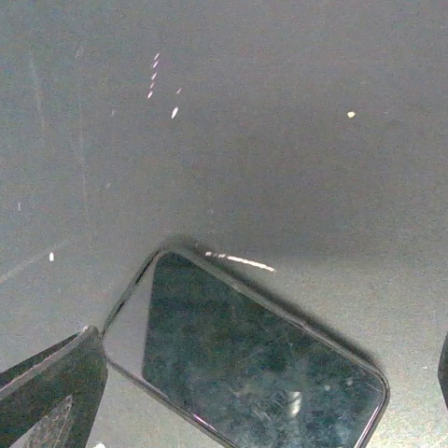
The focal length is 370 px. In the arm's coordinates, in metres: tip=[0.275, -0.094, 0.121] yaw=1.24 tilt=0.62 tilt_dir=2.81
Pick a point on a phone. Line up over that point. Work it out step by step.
Phone: at (211, 345)
Where the gripper would land: (273, 321)
Error right in the picture ≈ -0.034 m
Error up in the picture ≈ -0.013 m
Picture right, in the arm's axes = (cos(yaw), sin(yaw)) = (cos(1.24), sin(1.24)) = (0.325, 0.946)
Picture up, in the arm's axes = (-sin(yaw), cos(yaw)) = (-0.946, 0.325)
Move = error right · picture right + error up · picture up = -0.034 · (0.325, 0.946) + (-0.013) · (-0.946, 0.325) = (0.001, -0.036) m
New position = tip + move = (0.275, -0.094) + (0.001, -0.036) = (0.276, -0.130) m
Distance to move = √(0.001² + (-0.036)²) = 0.036 m
Lined up before moving (within 0.02 m)? 0.036 ≥ 0.02, so no
